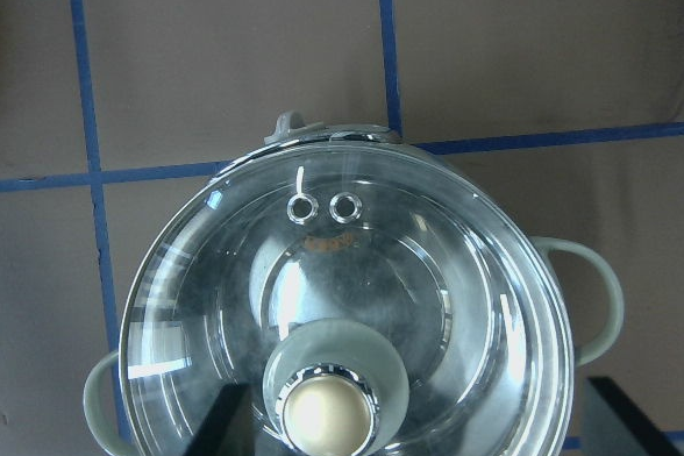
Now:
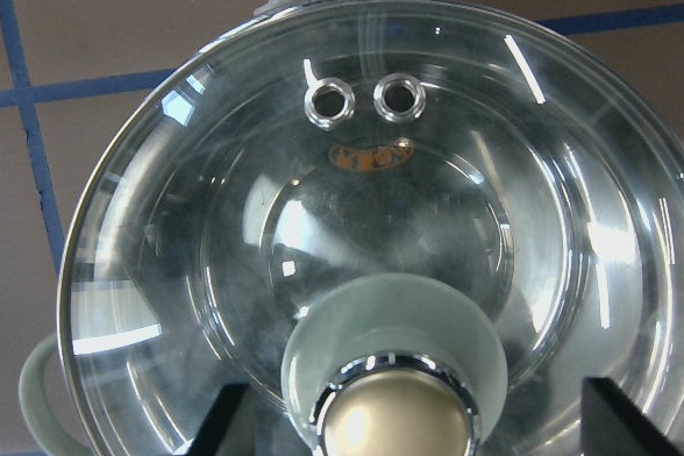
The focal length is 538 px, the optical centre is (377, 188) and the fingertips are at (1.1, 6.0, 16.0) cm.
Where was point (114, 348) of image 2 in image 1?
[155, 374]
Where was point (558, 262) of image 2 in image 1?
[485, 322]
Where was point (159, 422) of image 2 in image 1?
[184, 433]
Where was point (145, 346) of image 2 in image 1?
[176, 374]
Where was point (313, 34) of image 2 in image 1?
[295, 165]
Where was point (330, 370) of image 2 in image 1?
[293, 372]
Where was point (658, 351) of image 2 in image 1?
[534, 390]
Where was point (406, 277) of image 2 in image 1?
[346, 321]
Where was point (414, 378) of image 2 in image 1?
[344, 383]
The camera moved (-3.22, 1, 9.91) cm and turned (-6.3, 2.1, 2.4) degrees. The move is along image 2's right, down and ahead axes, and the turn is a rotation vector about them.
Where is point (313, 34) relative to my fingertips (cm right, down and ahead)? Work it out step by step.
In image 1: (295, 165)
Lens distortion: small
Without the rotation = (295, 165) rotated by (6.3, -2.1, -2.4) degrees = (272, 109)
Shift in y = 109 - 34 = 75 px
Pixels from centre = 109 - 188 = -79 px
Depth = (focal length * move down - pixels from centre * move ahead) / shift = (538 * 1 - (-79) * 9.91) / 75 = (538 - (-782.89)) / 75 = 1320.89 / 75 = 17.6 cm
Right of the camera = (x - centre x) * depth / focal length = (313 - 377) * 17.6 / 538 = -2.1 cm
Down from the camera = (y - centre y) * depth / focal length = (34 - 188) * 17.6 / 538 = -5.0 cm
From the fingertips = (right, down, depth) - fingertips = (-2.1, -5.0, 17.6) - (1.1, 6.0, 16.0) = (-3.2, -11.0, 1.6) cm
Between the fingers? no
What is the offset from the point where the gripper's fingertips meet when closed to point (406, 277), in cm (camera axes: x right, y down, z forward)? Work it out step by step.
In image 1: (346, 321)
Lens distortion: small
Without the rotation = (346, 321) rotated by (6.3, -2.1, -2.4) degrees = (331, 261)
Shift in x = 331 - 406 = -75 px
Pixels from centre = 331 - 377 = -46 px
Depth = (focal length * move right - pixels from centre * move ahead) / shift = (538 * (-3.22) - (-46) * 9.91) / (-75) = (-1732.36 - (-455.86)) / (-75) = -1276.5 / (-75) = 17.0 cm
Right of the camera = (x - centre x) * depth / focal length = (406 - 377) * 17.0 / 538 = 0.9 cm
Down from the camera = (y - centre y) * depth / focal length = (277 - 188) * 17.0 / 538 = 2.8 cm
From the fingertips = (right, down, depth) - fingertips = (0.9, 2.8, 17.0) - (1.1, 6.0, 16.0) = (-0.2, -3.2, 1.0) cm
Between the fingers? no
